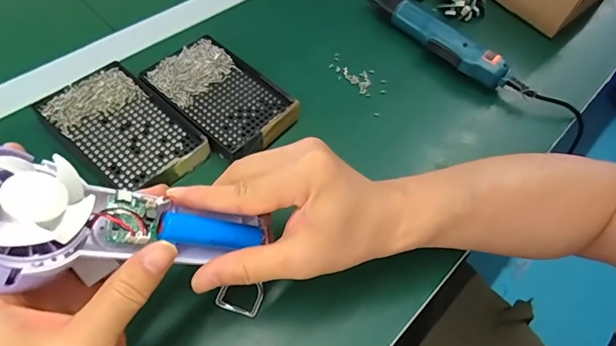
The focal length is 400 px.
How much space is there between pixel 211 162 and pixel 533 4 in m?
0.463

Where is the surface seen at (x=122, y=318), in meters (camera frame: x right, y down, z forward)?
(-0.093, 0.074, 0.211)

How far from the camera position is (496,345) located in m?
0.457

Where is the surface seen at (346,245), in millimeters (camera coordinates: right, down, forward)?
(25, 46, 256)

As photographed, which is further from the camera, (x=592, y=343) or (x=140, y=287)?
(x=592, y=343)

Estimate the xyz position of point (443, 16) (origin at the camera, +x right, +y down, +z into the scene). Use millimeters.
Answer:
(186, -215, 539)

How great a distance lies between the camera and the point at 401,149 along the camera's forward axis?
422 millimetres

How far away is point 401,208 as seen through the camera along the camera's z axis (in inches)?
10.77

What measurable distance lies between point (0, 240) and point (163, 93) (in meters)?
0.240

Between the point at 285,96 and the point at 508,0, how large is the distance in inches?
14.40

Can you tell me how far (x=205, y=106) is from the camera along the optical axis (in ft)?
1.336

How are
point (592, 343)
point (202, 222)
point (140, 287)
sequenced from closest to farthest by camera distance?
point (140, 287) < point (202, 222) < point (592, 343)

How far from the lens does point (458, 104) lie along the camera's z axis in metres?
0.457

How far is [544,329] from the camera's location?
111.6cm

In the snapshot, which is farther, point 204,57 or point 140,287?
point 204,57

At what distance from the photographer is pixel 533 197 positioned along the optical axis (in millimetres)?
306

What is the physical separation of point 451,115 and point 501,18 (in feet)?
0.683

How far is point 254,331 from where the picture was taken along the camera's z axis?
1.045 feet

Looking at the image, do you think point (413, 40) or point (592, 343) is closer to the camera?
point (413, 40)

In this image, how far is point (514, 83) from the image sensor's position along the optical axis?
44.6 centimetres

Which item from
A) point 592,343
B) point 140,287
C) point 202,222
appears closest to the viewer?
point 140,287

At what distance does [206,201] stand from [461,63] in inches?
13.55

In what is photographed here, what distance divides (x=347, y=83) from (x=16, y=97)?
334 mm
